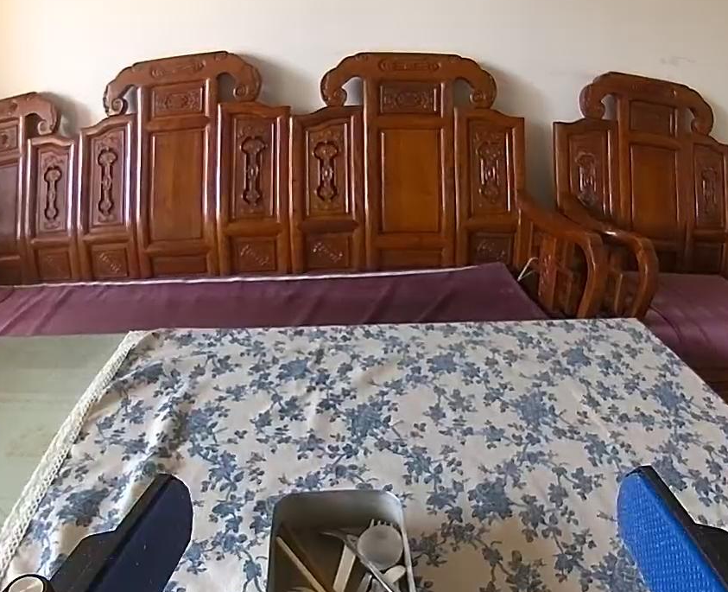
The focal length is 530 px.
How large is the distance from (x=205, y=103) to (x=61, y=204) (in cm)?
58.4

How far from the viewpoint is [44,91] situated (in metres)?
1.49

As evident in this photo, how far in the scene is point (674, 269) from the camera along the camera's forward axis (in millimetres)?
1573

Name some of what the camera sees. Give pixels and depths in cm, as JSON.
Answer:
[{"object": "armchair", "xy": [708, 256], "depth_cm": 155.9}, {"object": "blue-flowered tablecloth", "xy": [494, 429], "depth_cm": 66.1}]

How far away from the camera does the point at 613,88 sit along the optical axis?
4.860ft

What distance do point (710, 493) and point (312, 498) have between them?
1.529ft

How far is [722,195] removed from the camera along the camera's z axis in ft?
5.03

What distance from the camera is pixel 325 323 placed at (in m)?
1.22

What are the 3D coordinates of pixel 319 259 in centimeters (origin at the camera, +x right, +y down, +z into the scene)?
(-13.1, -10.8, 157.4)

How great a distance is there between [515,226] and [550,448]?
3.432 ft

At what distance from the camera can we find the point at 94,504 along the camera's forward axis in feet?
1.72

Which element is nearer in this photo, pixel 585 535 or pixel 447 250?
pixel 585 535

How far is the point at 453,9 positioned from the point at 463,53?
144 millimetres

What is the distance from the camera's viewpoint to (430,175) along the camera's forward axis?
1541 mm

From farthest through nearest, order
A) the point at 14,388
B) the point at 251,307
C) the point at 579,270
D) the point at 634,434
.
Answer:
the point at 251,307 > the point at 579,270 > the point at 14,388 > the point at 634,434

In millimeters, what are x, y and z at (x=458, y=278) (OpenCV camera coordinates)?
(267, -50, 1483)

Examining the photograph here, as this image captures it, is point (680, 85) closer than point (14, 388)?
No

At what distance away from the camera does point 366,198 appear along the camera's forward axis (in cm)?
154.7
